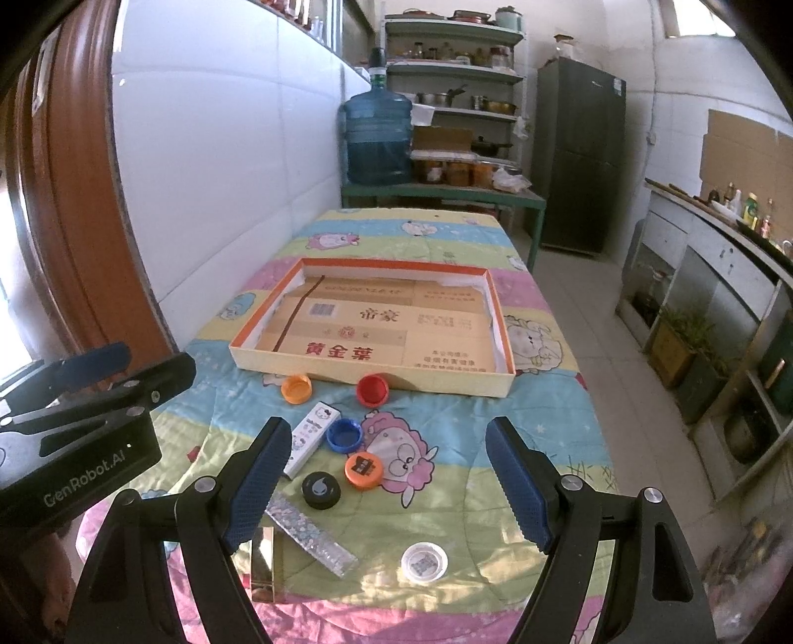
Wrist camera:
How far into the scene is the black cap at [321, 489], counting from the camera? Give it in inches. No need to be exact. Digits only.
8
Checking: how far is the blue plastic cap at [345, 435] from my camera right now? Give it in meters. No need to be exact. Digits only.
0.26
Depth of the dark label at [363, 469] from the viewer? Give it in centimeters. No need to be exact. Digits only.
22
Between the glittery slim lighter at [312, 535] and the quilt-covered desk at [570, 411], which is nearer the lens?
glittery slim lighter
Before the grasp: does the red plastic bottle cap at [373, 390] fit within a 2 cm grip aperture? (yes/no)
No
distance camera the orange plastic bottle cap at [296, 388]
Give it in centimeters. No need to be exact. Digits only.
29
